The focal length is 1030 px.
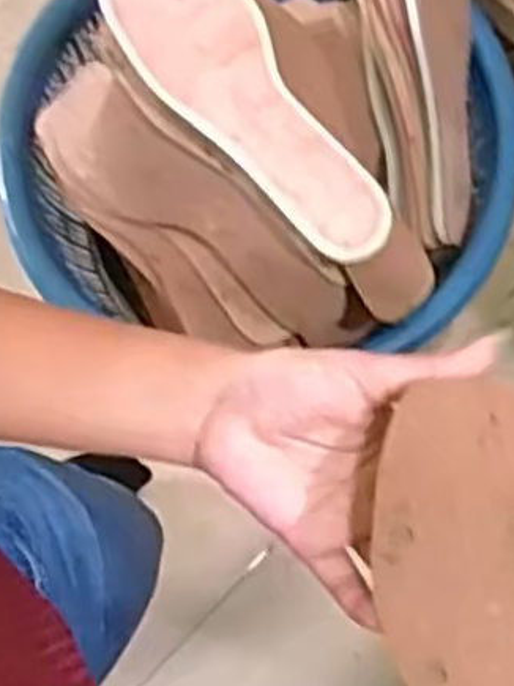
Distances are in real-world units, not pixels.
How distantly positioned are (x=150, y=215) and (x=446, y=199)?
0.752ft

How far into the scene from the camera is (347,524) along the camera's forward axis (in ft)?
1.296

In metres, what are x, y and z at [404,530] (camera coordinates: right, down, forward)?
(0.050, 0.064, 0.346)

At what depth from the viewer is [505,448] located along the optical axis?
0.347m

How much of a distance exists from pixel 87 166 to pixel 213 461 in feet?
1.329

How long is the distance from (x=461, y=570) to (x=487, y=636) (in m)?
0.023

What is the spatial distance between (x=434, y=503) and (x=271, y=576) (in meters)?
0.981

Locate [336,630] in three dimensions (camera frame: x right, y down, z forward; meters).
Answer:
(0.101, 0.360, 1.262)

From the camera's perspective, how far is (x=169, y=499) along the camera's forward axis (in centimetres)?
132.1

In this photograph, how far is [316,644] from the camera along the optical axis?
1.263 meters

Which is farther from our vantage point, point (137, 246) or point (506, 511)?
point (137, 246)

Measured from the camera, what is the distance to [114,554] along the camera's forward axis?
24.80 inches

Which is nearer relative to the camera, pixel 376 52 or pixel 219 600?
pixel 376 52

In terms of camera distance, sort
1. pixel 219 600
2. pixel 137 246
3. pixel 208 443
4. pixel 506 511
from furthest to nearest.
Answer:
pixel 219 600
pixel 137 246
pixel 208 443
pixel 506 511

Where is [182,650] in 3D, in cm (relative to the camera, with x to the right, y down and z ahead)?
(-9.5, 39.1, 127.3)

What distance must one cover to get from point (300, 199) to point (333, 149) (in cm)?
3.9

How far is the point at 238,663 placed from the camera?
4.148ft

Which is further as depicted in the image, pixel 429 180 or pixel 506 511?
pixel 429 180

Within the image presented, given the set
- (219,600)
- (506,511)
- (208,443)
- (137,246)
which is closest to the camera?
(506,511)

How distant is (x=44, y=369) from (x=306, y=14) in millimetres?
468

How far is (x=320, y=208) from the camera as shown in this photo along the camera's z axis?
69.8 centimetres

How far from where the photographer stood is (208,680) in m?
1.256

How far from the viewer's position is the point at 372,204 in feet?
2.324
